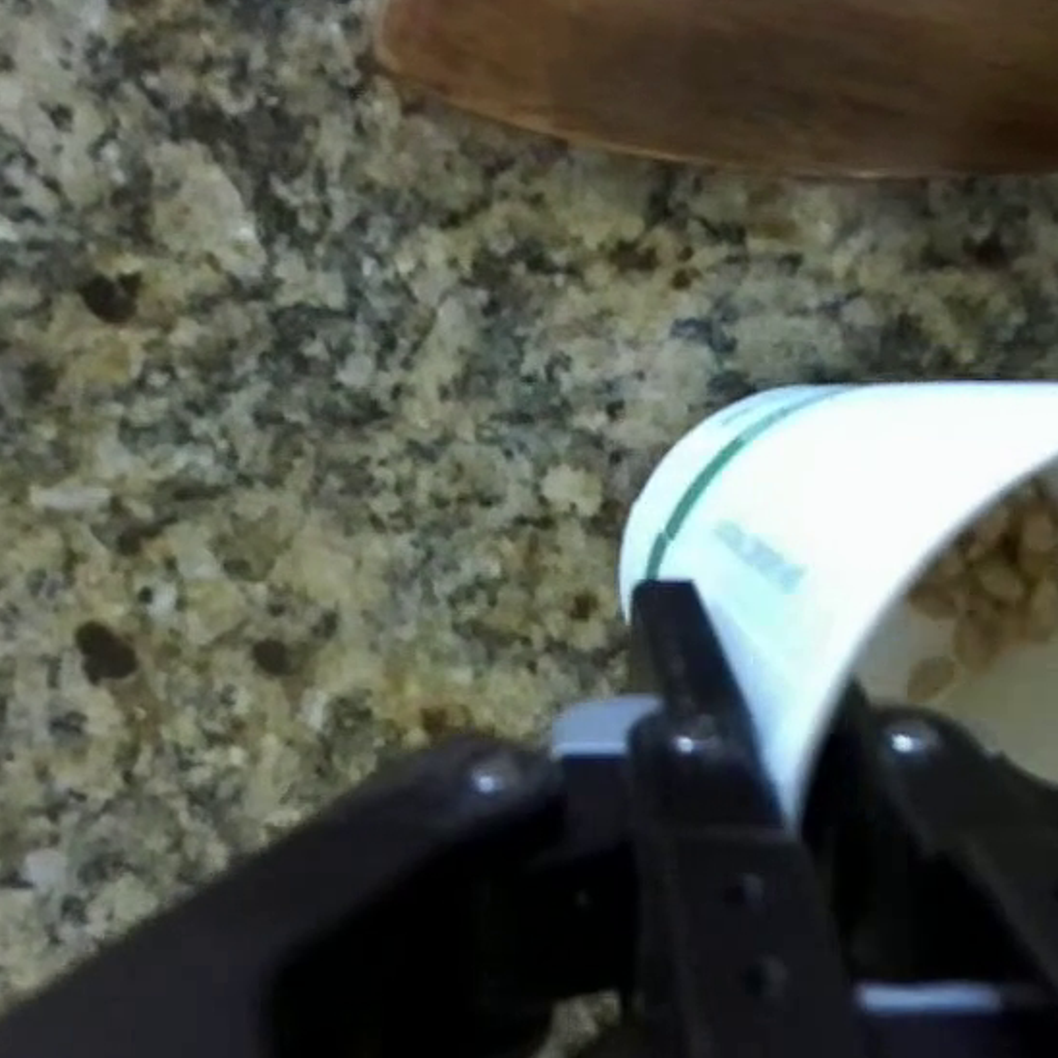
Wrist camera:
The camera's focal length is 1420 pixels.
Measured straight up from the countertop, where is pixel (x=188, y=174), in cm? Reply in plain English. It's 0.0 cm up.
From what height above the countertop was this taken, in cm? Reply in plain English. It's 23.6 cm up.
